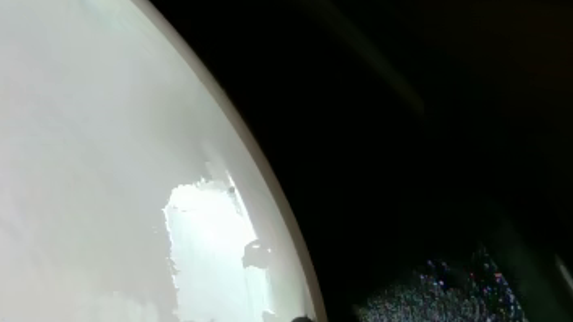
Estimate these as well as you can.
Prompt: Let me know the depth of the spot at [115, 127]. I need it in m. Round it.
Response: It's about 0.11 m away.

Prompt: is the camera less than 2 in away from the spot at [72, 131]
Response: No

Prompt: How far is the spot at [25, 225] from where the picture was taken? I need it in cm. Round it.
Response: 12 cm.

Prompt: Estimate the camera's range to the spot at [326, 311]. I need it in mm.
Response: About 102 mm from the camera.

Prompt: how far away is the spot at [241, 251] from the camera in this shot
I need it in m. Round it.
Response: 0.11 m.

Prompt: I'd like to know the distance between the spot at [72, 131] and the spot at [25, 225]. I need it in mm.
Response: About 28 mm apart.

